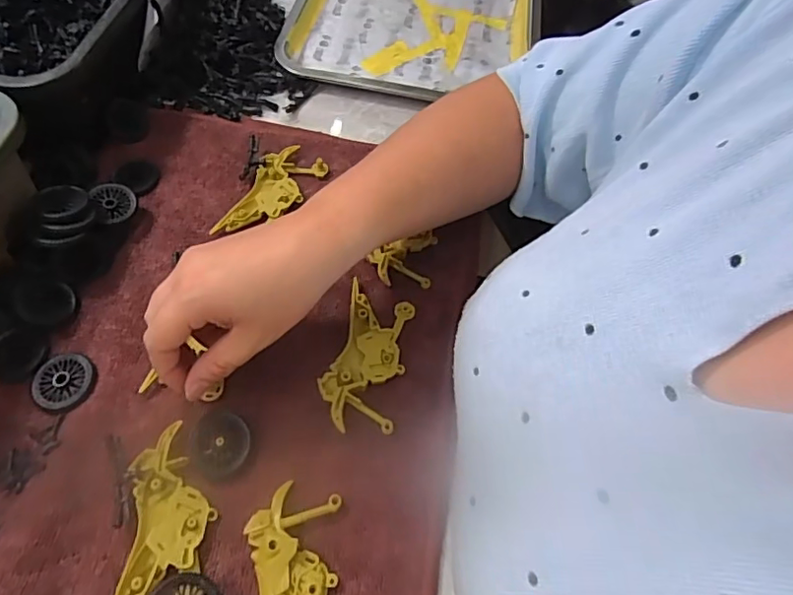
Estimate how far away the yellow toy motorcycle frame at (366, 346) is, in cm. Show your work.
Endpoints: (361, 286), (335, 428)
True span: about 9.7 cm
Span in the image = sqrt((361 - 335)^2 + (428 - 286)^2) = 144 px
Focal length: about 550 px
Distance from the camera = focal length * true span / span in the image = 550 * 9.7 / 144 = 37.0 cm
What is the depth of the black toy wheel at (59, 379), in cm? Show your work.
Endpoints: (30, 383), (95, 383)
True span: about 4.1 cm
Span in the image = 95 - 30 = 65 px
Distance from the camera = focal length * true span / span in the image = 550 * 4.1 / 65 = 34.7 cm
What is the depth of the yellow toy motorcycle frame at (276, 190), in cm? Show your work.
Endpoints: (299, 146), (213, 236)
True span: about 10.1 cm
Span in the image = sqrt((299 - 213)^2 + (236 - 146)^2) = 124 px
Distance from the camera = focal length * true span / span in the image = 550 * 10.1 / 124 = 44.8 cm
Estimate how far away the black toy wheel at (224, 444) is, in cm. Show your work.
Endpoints: (218, 407), (218, 481)
True span: about 4.4 cm
Span in the image = 481 - 407 = 74 px
Distance from the camera = focal length * true span / span in the image = 550 * 4.4 / 74 = 32.7 cm
